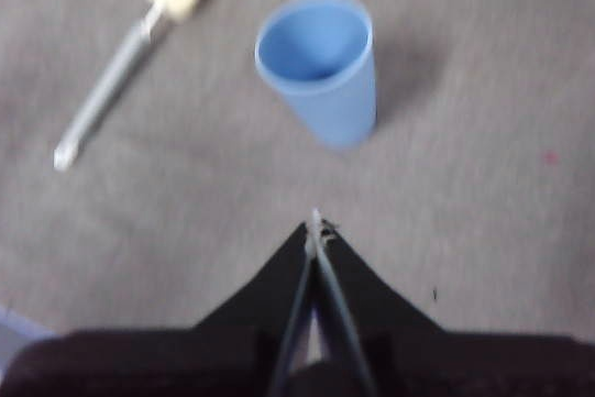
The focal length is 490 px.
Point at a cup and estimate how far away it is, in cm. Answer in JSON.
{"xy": [315, 42], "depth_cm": 38.8}
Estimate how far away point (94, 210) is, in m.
0.442
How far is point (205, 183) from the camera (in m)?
0.428
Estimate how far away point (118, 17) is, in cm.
55.9
